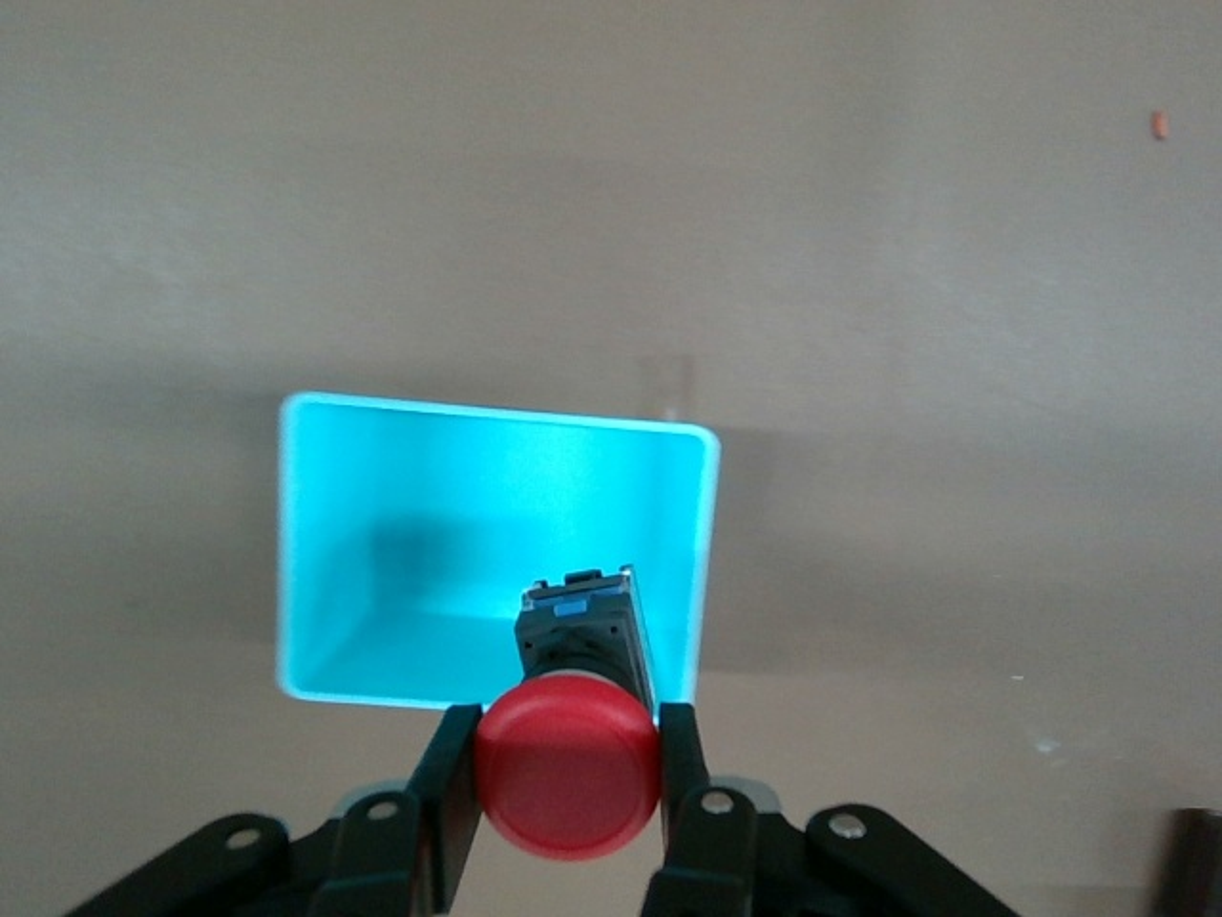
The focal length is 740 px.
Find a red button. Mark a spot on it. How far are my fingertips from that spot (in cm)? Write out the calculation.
Where the fingertips would meet: pixel (570, 746), depth ≈ 16.4 cm
Red button: pixel (566, 744), depth ≈ 13.8 cm
Forward = object depth − fingertip depth = 13.8 − 16.4 = -2.6 cm
Right of the fingertips ≈ 0.1 cm
Down from the fingertips ≈ -1.0 cm
Straight-line distance = √(forward² + right² + down²) = √((-2.6)² + 0.1² + (-1.0)²) = 2.8 cm
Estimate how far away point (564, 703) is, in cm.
13.8
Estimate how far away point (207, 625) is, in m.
0.323
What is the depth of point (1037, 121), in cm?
29.9
